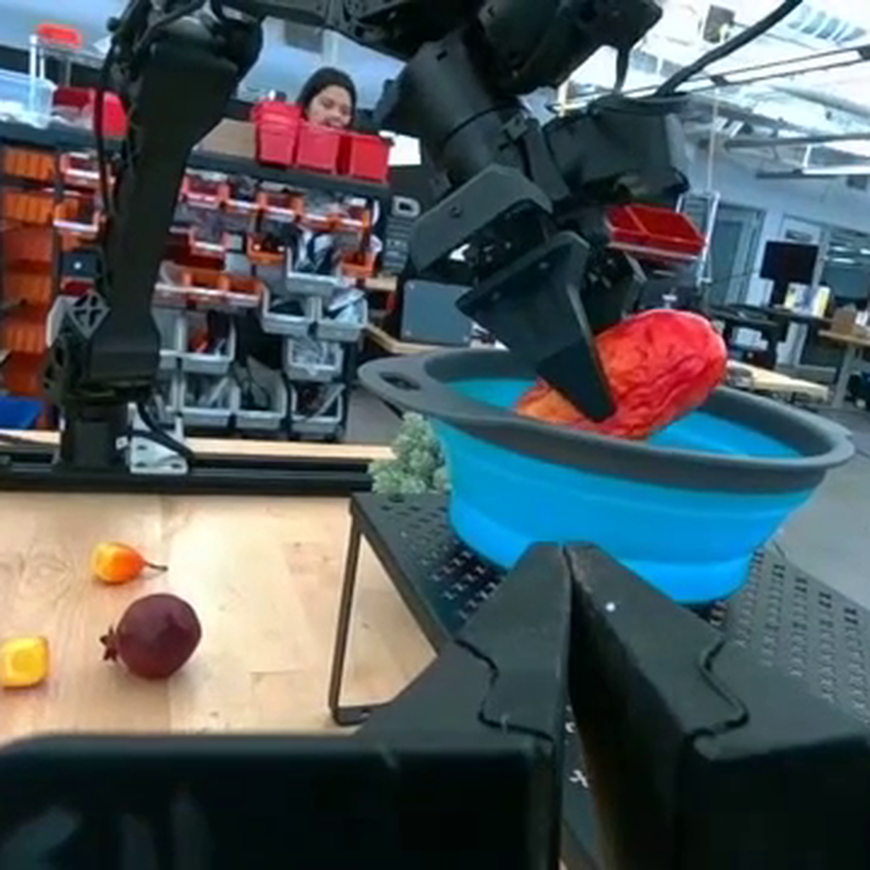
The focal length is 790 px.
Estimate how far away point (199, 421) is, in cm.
235.7
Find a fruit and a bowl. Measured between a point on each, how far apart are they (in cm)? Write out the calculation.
Fruit: at (153, 639), depth ≈ 45.1 cm
Bowl: at (680, 499), depth ≈ 28.3 cm
Offset in the image plane ≈ 27.8 cm
Depth offset = 45.1 - 28.3 = 16.8 cm
Total distance = sqrt(offset in the image plane^2 + depth offset^2) = sqrt(27.8^2 + 16.8^2) = 32.5 cm
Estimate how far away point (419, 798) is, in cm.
3.5
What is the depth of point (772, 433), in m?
0.399
